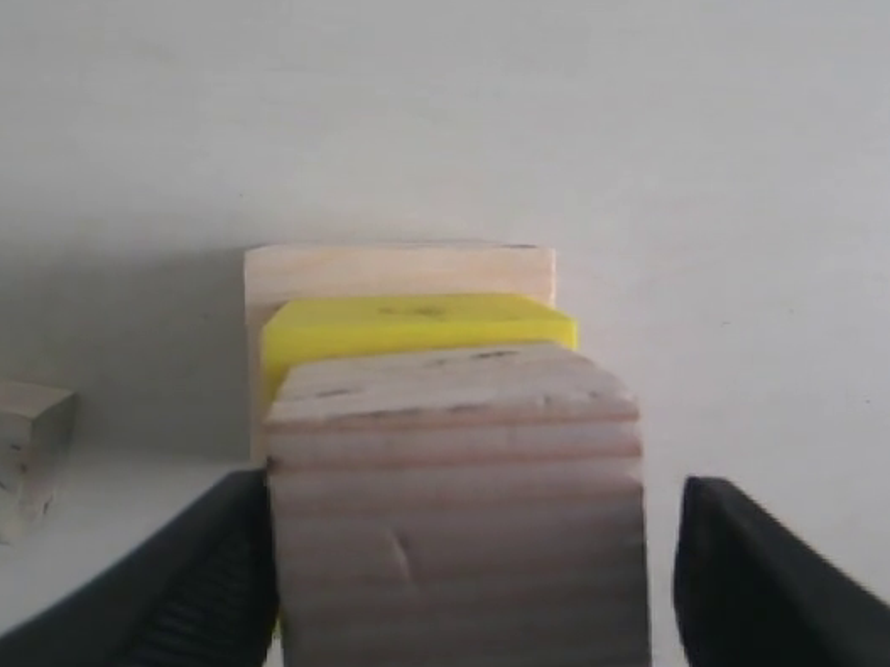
How far in the gripper's pointing direction does the yellow cube seen at (308, 330) lie beyond the fingertips, in cm?
4.1cm.
So is the yellow cube seen at (308, 330) left of the fingers, or right of them?
Left.
Which side of the fingers is the large pale wood cube seen at (458, 493) on, and how far over, in cm?
0.4cm left.
What's the distance to the large pale wood cube seen at (458, 493) from the camera position, in cm?
10.8cm.
